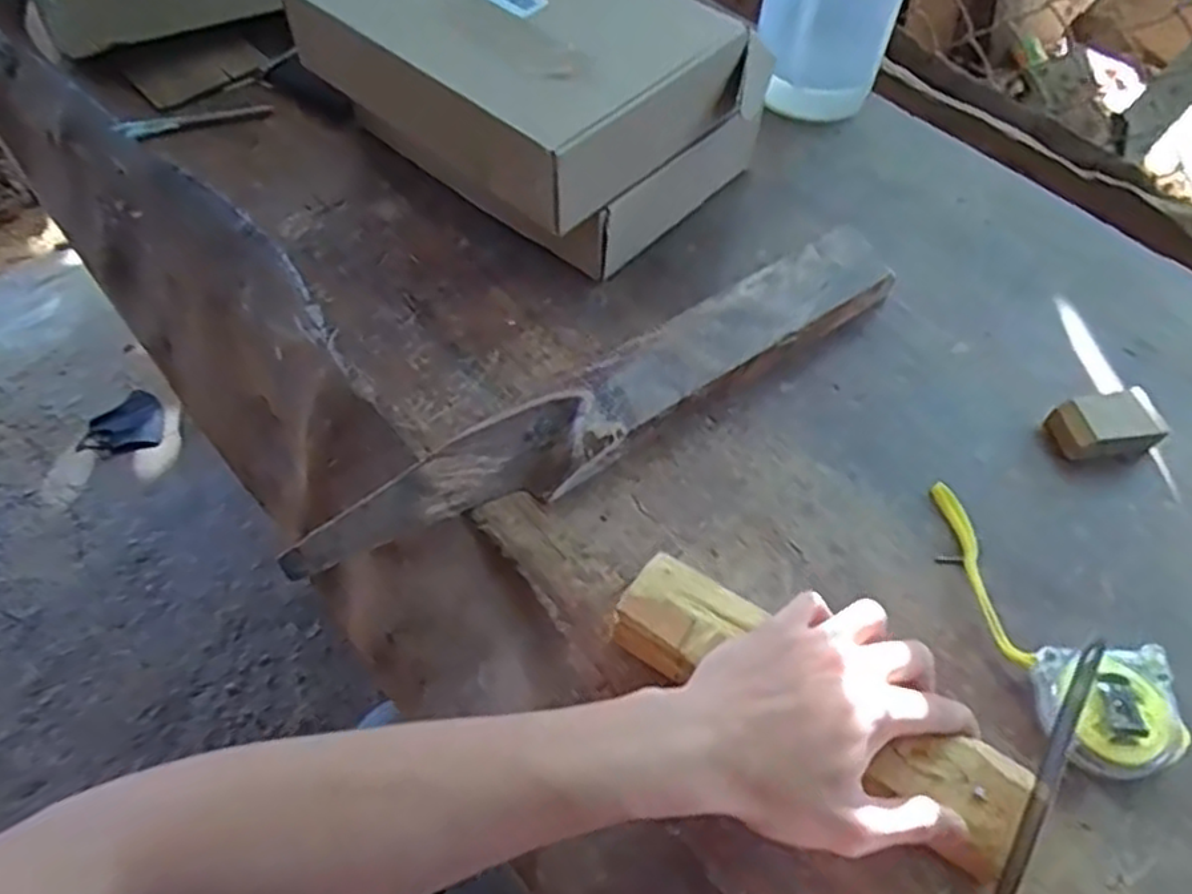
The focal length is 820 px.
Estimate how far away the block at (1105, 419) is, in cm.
56.4
